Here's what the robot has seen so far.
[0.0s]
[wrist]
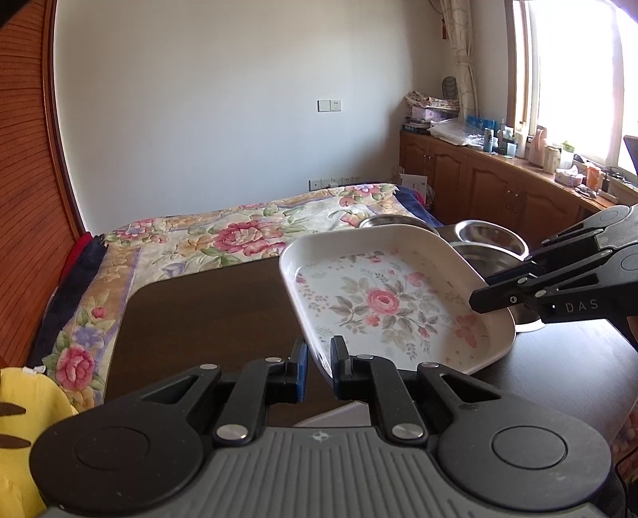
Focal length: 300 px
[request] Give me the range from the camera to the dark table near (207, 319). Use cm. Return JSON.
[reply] {"estimate_cm": 35.3}
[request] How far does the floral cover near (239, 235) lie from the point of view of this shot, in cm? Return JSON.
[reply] {"estimate_cm": 110.8}
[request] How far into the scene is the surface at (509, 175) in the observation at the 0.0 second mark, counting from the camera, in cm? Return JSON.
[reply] {"estimate_cm": 125.3}
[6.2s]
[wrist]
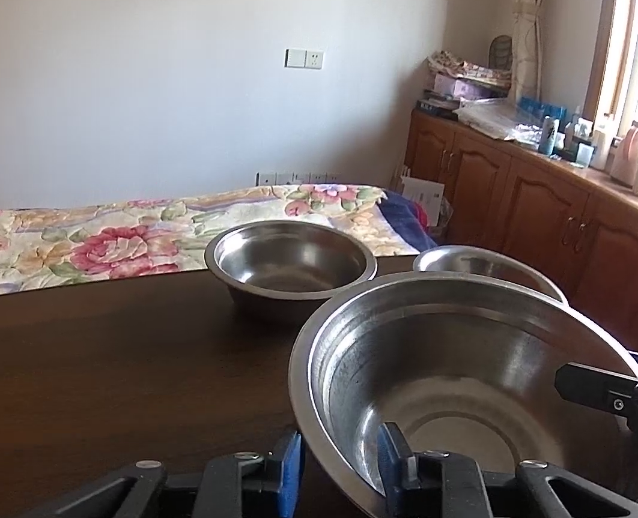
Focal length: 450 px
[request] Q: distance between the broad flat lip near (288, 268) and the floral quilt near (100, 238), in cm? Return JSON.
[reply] {"estimate_cm": 83.2}
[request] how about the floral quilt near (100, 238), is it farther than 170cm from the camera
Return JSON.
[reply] {"estimate": false}
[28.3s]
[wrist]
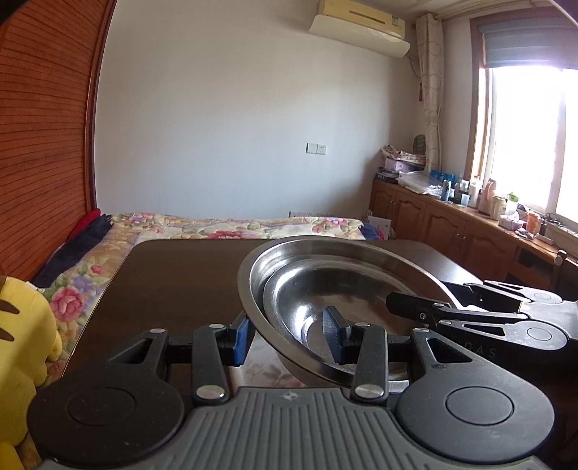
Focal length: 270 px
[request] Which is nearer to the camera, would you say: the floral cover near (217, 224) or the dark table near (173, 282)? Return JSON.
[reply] {"estimate": "dark table"}
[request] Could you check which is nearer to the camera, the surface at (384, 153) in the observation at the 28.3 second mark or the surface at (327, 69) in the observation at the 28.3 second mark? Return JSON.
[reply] {"estimate": "surface at (327, 69) in the observation at the 28.3 second mark"}
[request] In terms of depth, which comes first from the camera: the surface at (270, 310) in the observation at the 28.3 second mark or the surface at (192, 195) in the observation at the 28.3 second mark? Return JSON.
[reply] {"estimate": "surface at (270, 310) in the observation at the 28.3 second mark"}
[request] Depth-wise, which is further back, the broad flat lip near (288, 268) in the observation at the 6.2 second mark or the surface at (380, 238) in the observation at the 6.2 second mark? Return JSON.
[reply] {"estimate": "surface at (380, 238) in the observation at the 6.2 second mark"}
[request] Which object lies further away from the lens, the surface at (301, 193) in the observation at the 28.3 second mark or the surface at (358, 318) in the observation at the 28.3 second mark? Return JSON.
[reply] {"estimate": "surface at (301, 193) in the observation at the 28.3 second mark"}
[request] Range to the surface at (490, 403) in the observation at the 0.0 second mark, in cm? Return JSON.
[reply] {"estimate_cm": 6.6}
